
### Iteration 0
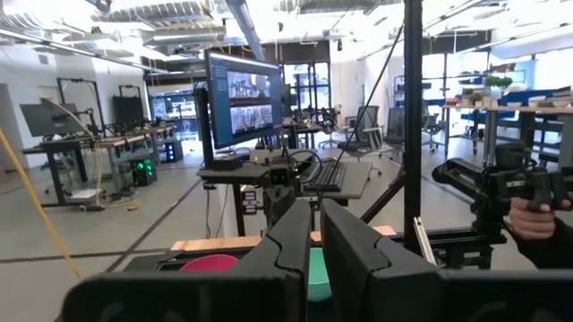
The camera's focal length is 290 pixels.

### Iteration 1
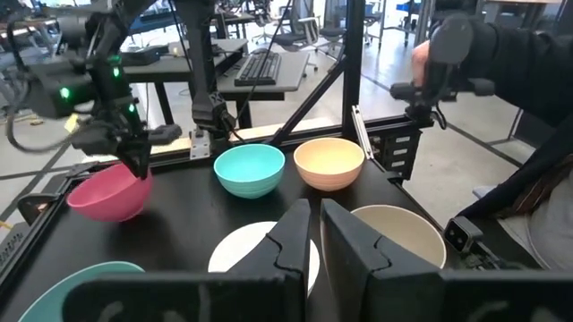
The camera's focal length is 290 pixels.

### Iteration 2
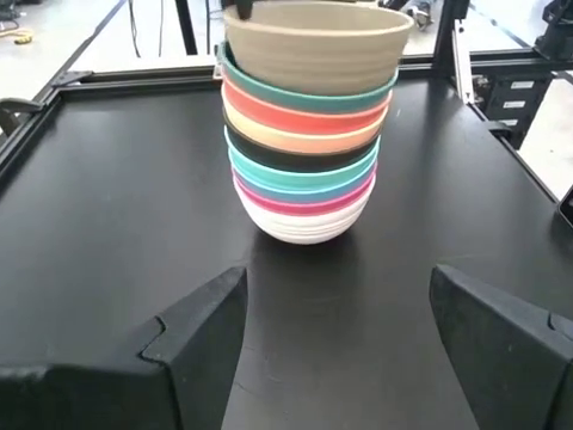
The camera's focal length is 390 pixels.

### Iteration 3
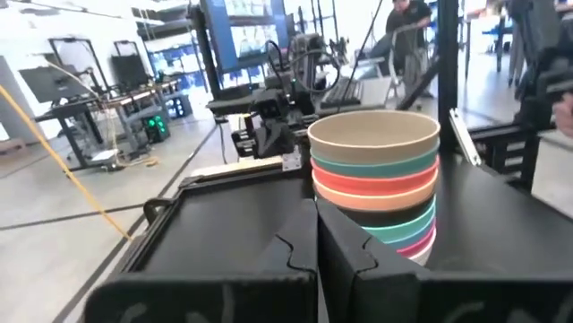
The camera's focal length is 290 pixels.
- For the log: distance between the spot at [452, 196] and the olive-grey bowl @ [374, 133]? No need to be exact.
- Approximately 0.3 m.
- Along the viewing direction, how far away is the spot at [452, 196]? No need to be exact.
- About 0.6 m.
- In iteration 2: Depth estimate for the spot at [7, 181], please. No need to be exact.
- Around 0.6 m.
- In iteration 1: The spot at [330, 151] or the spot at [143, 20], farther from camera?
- Probably the spot at [143, 20].
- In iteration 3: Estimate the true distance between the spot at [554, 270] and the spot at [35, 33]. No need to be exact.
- Estimated: 6.3 m.
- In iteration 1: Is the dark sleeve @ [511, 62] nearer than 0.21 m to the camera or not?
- No
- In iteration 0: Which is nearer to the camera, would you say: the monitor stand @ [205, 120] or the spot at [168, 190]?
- The monitor stand @ [205, 120] is in front.
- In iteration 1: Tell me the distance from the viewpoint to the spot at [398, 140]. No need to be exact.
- I'd say 0.9 m.
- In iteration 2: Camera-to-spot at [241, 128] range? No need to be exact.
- It's 0.3 m away.
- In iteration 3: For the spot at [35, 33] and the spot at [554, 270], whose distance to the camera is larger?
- It's the spot at [35, 33].
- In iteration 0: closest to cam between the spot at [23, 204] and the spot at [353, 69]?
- It's the spot at [23, 204].
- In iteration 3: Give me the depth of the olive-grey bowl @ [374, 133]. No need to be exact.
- Estimated at 0.4 m.
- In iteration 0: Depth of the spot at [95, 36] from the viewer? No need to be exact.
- That's 4.9 m.
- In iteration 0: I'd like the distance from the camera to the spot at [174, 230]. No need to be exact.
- The camera is 3.1 m from the spot at [174, 230].
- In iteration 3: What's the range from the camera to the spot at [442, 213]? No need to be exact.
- Roughly 0.5 m.
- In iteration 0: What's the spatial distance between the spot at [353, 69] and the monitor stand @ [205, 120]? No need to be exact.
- My estimate is 4.9 m.
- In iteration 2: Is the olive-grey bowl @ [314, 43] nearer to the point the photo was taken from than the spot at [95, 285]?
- Yes
